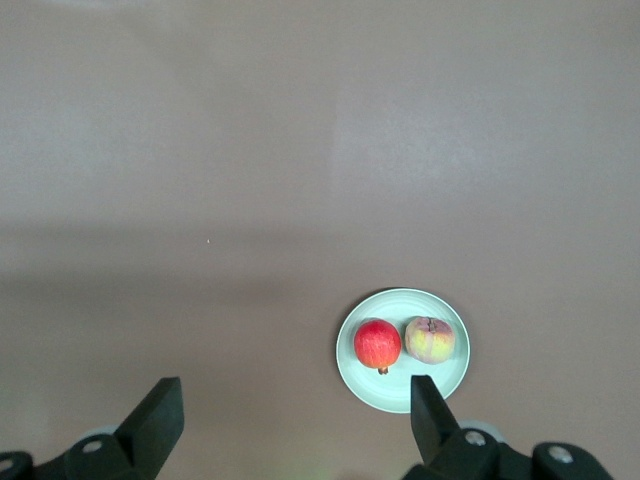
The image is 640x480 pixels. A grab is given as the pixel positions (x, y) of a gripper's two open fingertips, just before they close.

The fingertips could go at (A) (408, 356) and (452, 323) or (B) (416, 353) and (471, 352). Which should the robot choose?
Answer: A

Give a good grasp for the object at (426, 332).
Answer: [[419, 363], [440, 315]]

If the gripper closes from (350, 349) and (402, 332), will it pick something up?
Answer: Yes

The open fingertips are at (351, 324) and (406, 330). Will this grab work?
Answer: No

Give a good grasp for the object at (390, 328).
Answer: [[349, 339], [404, 344]]

